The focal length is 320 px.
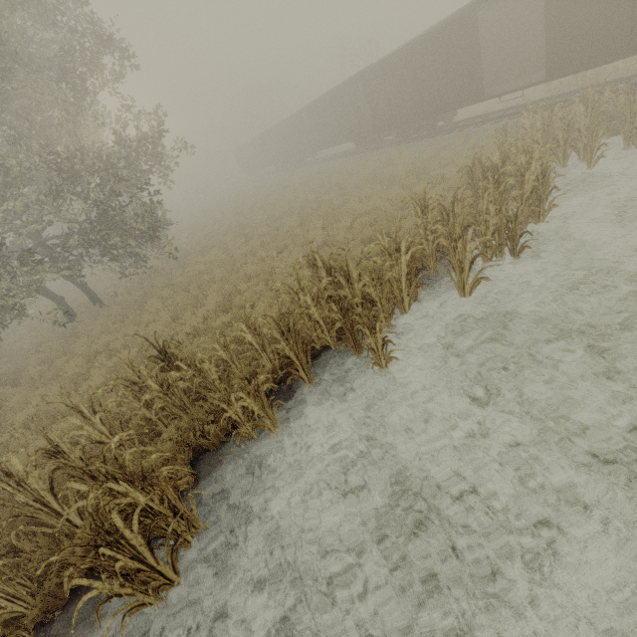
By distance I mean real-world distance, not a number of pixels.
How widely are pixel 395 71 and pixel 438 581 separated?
2289cm

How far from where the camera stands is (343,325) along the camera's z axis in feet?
18.3

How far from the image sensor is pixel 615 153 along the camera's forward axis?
957cm

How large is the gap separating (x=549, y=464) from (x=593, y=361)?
1.83 m

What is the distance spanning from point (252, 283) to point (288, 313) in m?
2.89

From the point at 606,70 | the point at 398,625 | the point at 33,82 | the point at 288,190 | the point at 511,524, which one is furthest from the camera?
the point at 288,190

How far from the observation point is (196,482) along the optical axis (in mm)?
5062

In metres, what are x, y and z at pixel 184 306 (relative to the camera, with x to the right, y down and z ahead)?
(-4.36, -0.41, 10.38)

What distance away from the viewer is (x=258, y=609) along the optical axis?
3.53m

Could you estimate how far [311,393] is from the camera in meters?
5.85

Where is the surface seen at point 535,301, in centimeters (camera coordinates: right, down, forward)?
(400, -32, 586)

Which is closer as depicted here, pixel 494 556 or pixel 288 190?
pixel 494 556

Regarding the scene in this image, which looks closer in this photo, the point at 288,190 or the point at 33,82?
the point at 33,82

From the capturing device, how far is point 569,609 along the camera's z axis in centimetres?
280

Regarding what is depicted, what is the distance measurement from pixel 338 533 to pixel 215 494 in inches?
79.7

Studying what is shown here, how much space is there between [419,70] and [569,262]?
53.1 feet

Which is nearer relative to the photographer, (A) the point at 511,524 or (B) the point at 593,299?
(A) the point at 511,524

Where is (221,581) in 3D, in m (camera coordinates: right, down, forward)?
(-1.17, 3.18, 3.85)

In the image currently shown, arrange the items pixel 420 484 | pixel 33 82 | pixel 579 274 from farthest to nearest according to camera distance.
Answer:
pixel 33 82
pixel 579 274
pixel 420 484

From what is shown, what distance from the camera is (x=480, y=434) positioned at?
14.0 ft

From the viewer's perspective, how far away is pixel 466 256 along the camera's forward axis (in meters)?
5.80

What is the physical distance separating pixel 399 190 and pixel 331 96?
644 inches
